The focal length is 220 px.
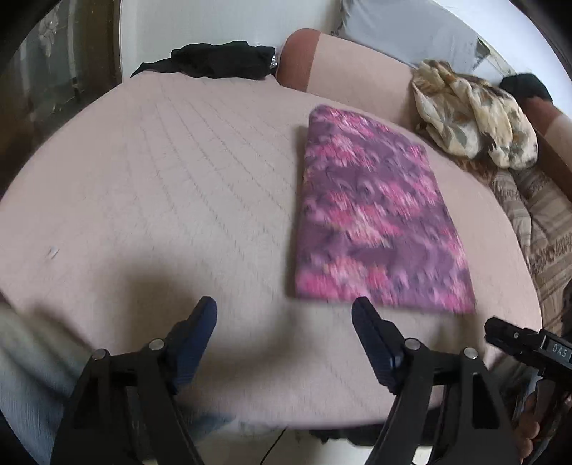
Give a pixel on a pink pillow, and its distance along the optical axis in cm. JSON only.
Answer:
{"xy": [374, 214], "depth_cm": 20.7}

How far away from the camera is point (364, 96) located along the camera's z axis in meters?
0.525

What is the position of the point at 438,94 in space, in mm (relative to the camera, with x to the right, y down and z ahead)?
(472, -443, 432)

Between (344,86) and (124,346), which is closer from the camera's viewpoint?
(124,346)

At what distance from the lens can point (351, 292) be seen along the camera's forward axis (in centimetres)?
16.0

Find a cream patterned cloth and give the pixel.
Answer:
[472,118]

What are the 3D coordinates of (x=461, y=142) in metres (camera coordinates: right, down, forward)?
(0.506, -0.277, 0.426)

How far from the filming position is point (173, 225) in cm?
19.1

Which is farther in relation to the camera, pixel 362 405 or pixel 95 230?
pixel 95 230

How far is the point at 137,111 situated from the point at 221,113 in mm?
188

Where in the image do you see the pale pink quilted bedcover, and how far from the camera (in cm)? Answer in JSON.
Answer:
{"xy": [161, 179], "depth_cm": 22.2}

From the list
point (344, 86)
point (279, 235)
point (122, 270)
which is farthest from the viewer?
point (344, 86)

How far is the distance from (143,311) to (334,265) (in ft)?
0.522

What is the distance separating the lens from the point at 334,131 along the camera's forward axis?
0.866ft

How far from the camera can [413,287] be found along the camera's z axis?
171mm

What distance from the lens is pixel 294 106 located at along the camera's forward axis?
1.385ft

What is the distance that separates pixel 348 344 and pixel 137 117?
478 mm

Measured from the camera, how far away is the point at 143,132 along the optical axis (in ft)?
0.895

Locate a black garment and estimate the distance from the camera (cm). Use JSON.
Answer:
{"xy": [218, 63], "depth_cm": 42.0}

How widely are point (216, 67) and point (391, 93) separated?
0.508m

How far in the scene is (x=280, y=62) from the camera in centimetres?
51.7
